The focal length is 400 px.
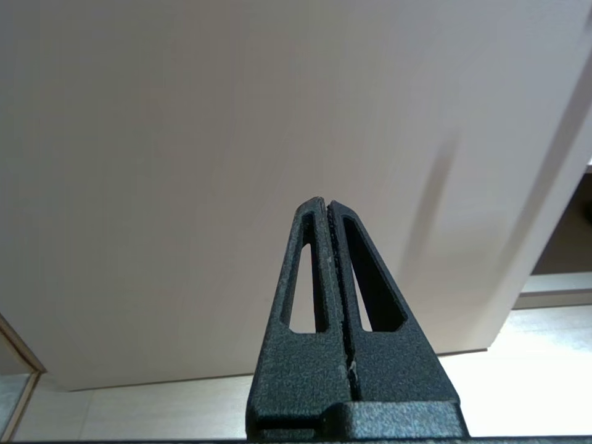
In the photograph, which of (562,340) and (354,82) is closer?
(354,82)

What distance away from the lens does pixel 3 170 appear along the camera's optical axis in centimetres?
49.0

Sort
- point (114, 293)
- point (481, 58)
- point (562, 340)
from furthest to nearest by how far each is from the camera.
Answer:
point (562, 340), point (114, 293), point (481, 58)

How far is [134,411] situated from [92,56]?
0.692 metres

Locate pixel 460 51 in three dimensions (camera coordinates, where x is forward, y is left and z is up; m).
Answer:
(0.462, -0.188, 0.196)

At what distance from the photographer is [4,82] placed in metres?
0.426

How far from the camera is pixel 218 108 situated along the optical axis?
47.2 centimetres

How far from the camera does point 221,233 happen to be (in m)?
0.594

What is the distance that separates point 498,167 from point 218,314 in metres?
0.512

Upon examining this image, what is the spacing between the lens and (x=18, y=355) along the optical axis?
2.556ft

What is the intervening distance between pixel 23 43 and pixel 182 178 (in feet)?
0.716

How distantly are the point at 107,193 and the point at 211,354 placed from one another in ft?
1.337

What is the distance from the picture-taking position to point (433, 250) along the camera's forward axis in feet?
2.202

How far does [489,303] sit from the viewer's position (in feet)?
2.591

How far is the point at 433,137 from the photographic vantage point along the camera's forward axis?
0.531 metres

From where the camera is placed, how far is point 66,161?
0.492 m

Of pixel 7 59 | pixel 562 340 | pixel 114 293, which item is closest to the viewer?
pixel 7 59

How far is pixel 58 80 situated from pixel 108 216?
0.624 feet

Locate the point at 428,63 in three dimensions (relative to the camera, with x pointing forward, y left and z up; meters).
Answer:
(0.467, -0.153, 0.183)

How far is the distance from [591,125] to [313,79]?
0.393 metres

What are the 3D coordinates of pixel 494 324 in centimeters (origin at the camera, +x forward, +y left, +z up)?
(83.7, -41.5, -21.5)

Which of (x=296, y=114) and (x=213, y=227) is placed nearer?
(x=296, y=114)

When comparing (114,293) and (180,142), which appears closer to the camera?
(180,142)
